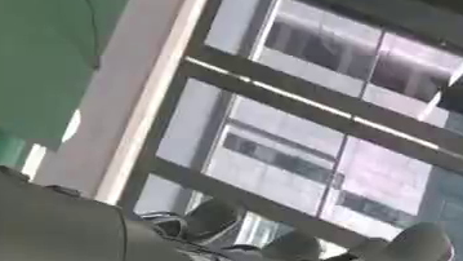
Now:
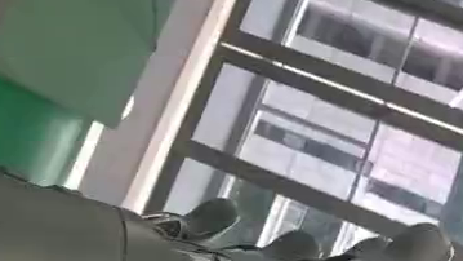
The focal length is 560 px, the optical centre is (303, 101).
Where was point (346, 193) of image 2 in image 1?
[315, 207]
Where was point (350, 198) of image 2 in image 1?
[319, 213]
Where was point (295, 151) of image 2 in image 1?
[266, 165]
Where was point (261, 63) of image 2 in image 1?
[226, 78]
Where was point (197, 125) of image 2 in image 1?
[162, 141]
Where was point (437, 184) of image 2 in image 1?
[408, 196]
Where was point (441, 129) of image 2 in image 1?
[409, 143]
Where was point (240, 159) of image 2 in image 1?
[207, 175]
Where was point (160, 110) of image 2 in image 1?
[123, 126]
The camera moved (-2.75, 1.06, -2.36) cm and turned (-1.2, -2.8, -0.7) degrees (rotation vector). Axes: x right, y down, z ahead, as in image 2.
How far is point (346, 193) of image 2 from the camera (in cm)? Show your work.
In image 1: (315, 207)
Lens distortion: small
Without the rotation = (315, 207) rotated by (1.2, 2.8, 0.7) degrees = (341, 195)
Disparity in x = 341 - 346 = -5 px, too small to triangulate
Estimated depth ≈ 256.8 cm
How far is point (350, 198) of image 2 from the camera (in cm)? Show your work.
In image 1: (319, 213)
Lens distortion: small
Without the rotation = (319, 213) rotated by (1.2, 2.8, 0.7) degrees = (345, 201)
Disparity in x = 345 - 350 = -5 px, too small to triangulate
Estimated depth ≈ 255.8 cm
